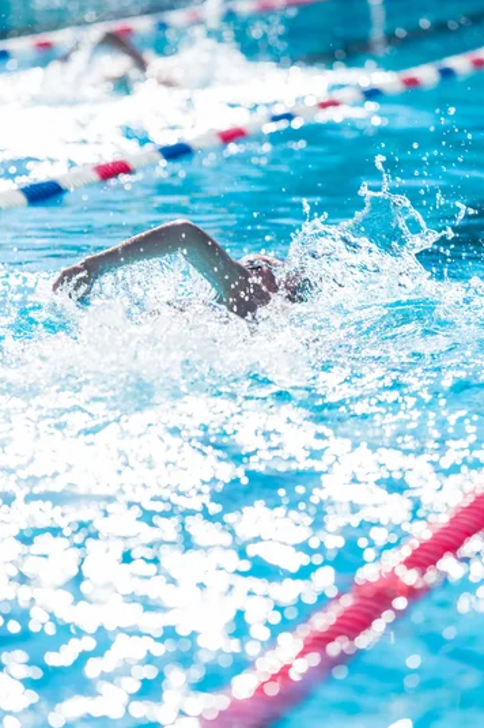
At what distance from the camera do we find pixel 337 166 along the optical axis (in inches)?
449

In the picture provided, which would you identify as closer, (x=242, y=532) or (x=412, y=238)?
(x=242, y=532)

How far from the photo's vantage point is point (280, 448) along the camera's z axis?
19.3ft

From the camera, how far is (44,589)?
477 centimetres

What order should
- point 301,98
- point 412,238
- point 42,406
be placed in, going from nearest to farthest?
point 42,406 → point 412,238 → point 301,98

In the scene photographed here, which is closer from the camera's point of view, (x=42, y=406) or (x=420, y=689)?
(x=420, y=689)

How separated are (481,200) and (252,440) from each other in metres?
4.48

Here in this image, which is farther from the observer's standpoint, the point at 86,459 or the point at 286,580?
the point at 86,459

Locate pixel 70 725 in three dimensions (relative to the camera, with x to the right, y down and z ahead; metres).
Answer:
(-0.28, 0.59, 4.06)

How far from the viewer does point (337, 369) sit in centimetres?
671

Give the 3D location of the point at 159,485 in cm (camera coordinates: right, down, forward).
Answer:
(-18, 27, 556)

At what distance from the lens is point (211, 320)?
6848mm

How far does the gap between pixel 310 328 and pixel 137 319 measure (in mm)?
519

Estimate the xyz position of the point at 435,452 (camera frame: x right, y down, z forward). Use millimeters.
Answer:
(451, 206, 5824)

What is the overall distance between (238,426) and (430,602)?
148cm

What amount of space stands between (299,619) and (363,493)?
893mm

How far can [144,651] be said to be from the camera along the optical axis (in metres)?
4.44

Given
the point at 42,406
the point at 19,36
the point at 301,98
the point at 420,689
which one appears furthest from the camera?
the point at 19,36

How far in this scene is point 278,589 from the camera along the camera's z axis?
4791 mm

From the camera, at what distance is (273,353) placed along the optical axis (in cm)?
676

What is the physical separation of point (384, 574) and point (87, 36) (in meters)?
13.9

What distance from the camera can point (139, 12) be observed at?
21.3m

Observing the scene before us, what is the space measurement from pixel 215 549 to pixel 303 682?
2.77 ft
